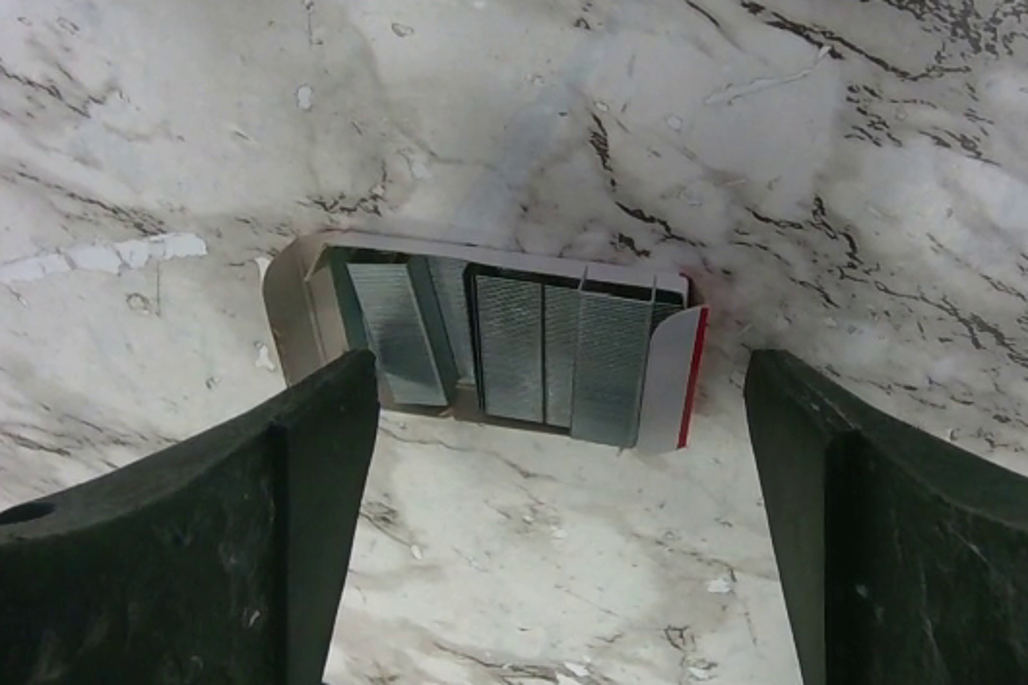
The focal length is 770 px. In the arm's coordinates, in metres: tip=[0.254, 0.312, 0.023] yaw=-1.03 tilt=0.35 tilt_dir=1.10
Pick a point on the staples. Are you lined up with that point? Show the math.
Staples: at (536, 348)
Spot straight below the gripper: (562, 363)
Error right in the picture ≈ -0.005 m
Error up in the picture ≈ 0.004 m
Picture right, in the arm's axes = (cos(yaw), sin(yaw)) = (cos(-1.03), sin(-1.03)) = (0.515, -0.857)
Picture up, in the arm's axes = (-sin(yaw), cos(yaw)) = (0.857, 0.515)
Move = error right × picture right + error up × picture up = -0.005 × (0.515, -0.857) + 0.004 × (0.857, 0.515) = (0.001, 0.006) m
New position = tip + move = (0.254, 0.312) + (0.001, 0.006) = (0.255, 0.318) m
Length of the move = √(0.001² + 0.006²) = 0.006 m
Lined up (within 0.02 m)? 0.006 < 0.02, so yes
